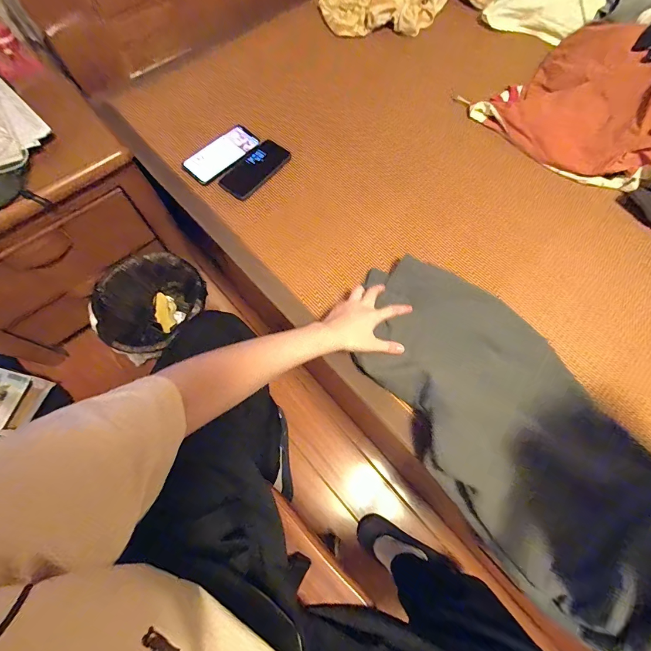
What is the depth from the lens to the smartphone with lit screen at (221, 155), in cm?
72.9
